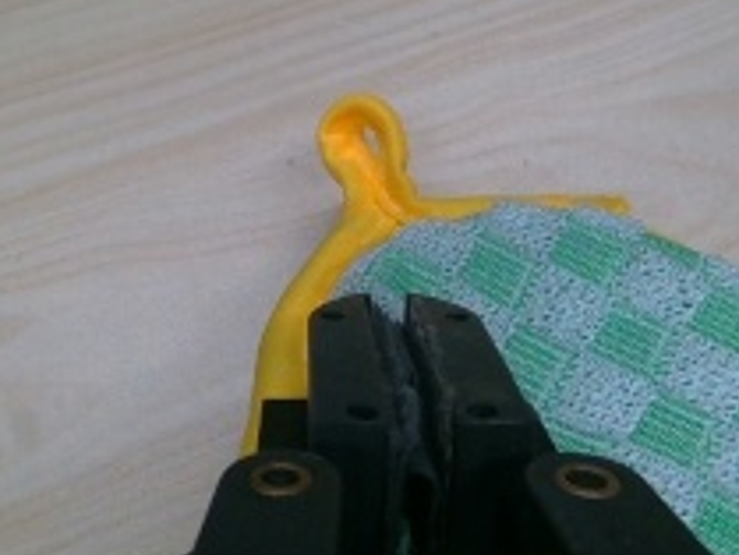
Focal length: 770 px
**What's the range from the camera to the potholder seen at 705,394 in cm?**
about 10.3 centimeters

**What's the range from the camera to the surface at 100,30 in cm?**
about 19.7 centimeters

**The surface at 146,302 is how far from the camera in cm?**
about 16.8 centimeters

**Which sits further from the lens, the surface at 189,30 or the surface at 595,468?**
the surface at 189,30

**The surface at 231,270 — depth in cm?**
about 17.0 centimeters

